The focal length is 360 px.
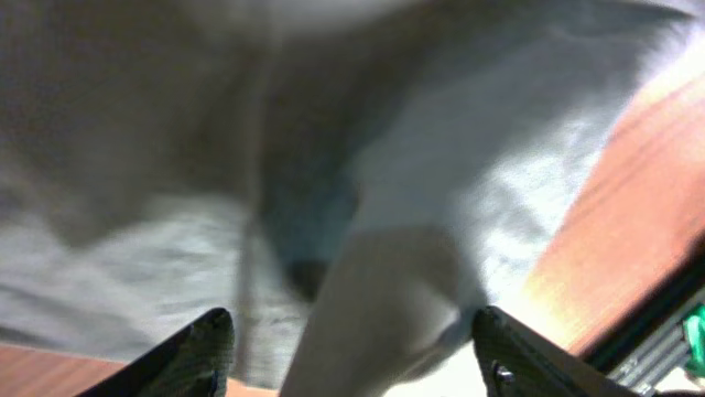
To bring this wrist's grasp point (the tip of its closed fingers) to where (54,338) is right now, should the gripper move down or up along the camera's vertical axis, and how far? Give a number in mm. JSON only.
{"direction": "down", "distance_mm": 21}

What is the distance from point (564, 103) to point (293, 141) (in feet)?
0.419

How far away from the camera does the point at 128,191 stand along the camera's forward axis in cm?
13.1

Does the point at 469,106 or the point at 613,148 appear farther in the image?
the point at 613,148

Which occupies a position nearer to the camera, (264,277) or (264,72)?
(264,72)

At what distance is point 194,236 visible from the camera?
14.4 cm

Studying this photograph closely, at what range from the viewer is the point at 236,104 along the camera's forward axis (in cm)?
13.6

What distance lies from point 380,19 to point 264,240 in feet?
0.336

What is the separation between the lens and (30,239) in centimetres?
12.4

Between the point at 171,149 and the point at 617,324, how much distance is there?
328mm

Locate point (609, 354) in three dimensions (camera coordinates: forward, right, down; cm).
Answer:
(27.0, 19.4, 11.8)

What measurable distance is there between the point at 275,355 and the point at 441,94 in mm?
144

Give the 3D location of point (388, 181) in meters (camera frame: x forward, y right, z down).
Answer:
(0.147, 0.013, -0.007)

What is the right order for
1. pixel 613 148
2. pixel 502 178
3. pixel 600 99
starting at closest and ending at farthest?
pixel 502 178
pixel 600 99
pixel 613 148

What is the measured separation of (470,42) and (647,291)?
25.9cm

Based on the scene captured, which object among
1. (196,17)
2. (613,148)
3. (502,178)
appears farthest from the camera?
(613,148)

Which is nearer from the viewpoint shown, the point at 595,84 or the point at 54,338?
the point at 54,338

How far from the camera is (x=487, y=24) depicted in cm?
15.3

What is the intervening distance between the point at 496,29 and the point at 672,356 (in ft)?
0.967

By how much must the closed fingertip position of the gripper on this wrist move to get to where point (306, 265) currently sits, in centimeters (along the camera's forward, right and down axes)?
(6.7, -2.1, -0.4)

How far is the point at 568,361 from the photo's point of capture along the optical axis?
0.064 meters

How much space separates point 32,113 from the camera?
0.118m

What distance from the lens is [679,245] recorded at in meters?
0.274

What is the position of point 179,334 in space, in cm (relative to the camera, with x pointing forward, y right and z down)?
(7.4, -3.7, 2.8)

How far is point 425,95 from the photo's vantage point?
15.2 cm

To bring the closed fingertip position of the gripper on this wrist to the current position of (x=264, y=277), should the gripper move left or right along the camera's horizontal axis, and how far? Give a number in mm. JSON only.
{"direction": "left", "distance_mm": 39}

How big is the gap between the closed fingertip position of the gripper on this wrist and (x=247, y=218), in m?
0.074
